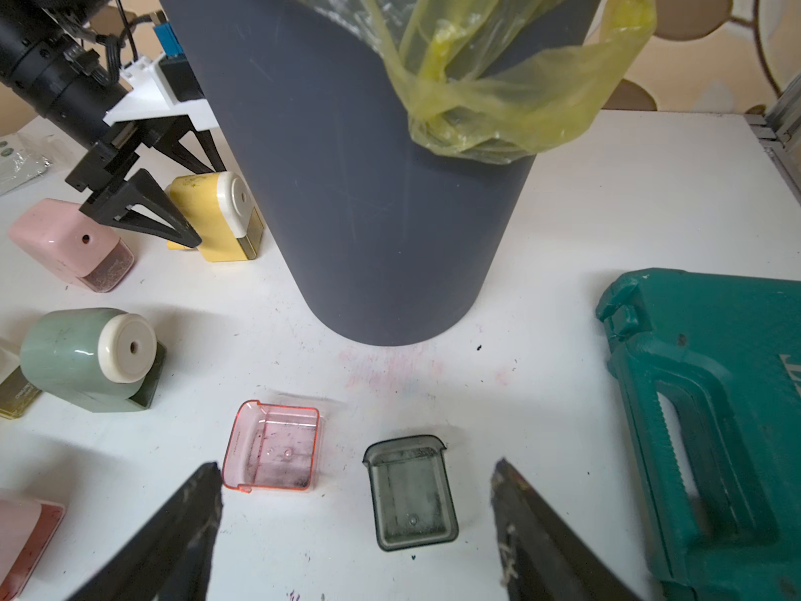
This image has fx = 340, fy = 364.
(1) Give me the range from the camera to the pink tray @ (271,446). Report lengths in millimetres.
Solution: roughly 267mm
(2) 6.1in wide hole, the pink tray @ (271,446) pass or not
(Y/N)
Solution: Y
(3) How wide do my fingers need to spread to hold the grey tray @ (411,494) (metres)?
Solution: roughly 0.055m
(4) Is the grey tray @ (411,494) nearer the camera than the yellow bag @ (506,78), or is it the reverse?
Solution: the yellow bag
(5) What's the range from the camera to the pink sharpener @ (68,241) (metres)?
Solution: roughly 0.319m
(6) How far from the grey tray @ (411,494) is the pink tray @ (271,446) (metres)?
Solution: roughly 0.112m
